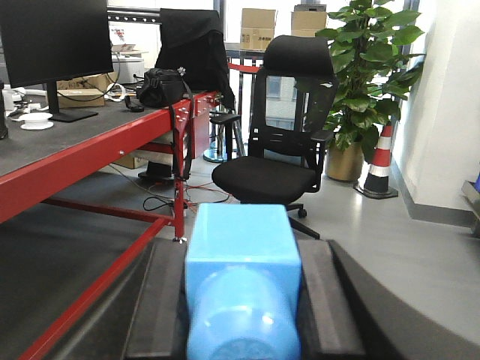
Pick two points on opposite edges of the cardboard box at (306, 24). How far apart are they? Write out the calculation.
Actual size ≈ 27.3 cm
Endpoints: (292, 24), (325, 24)
Size in the image = 325 - 292 = 33 px
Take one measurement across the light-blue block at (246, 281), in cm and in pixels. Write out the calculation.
Actual size ≈ 2.7 cm
Endpoints: (186, 281), (299, 281)
Size in the image = 299 - 186 = 113 px
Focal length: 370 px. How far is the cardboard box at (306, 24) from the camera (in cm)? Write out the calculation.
Depth = focal length × actual size / size in the image = 370 × 27.3 / 33 = 306.1 cm
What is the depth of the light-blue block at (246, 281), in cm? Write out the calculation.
Depth = focal length × actual size / size in the image = 370 × 2.7 / 113 = 8.8 cm
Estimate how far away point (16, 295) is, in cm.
168.2
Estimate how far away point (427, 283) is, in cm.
197.6
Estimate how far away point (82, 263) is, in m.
1.959
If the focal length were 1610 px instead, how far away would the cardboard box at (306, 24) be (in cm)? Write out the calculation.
Depth = focal length × actual size / size in the image = 1610 × 27.3 / 33 = 1331.9 cm
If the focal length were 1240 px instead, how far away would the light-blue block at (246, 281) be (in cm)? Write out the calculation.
Depth = focal length × actual size / size in the image = 1240 × 2.7 / 113 = 29.6 cm
